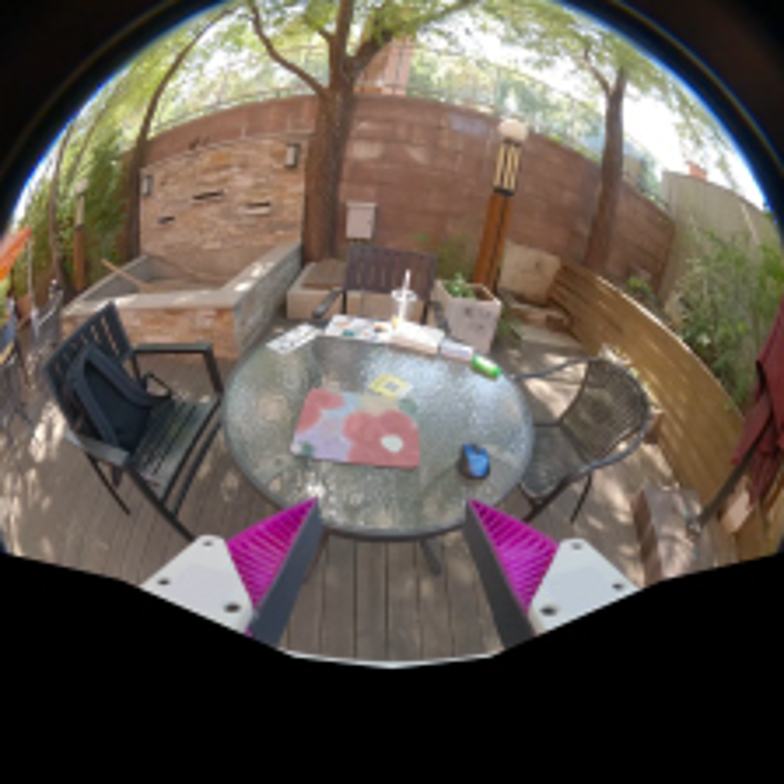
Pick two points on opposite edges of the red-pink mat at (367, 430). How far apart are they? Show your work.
Actual size ≈ 25.7 cm
Edge pixels: (300, 418), (417, 440)
Size in the image = sqrt((417 - 300)^2 + (440 - 418)^2) = 119 px
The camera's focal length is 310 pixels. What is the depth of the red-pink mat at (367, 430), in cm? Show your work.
Depth = focal length * actual size / size in the image = 310 * 25.7 / 119 = 66.9 cm
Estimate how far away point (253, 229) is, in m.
2.977
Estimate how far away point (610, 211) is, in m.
2.430
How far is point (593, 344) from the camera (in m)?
2.856
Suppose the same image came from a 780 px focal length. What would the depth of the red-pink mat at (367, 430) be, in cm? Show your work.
Depth = focal length * actual size / size in the image = 780 * 25.7 / 119 = 168.5 cm
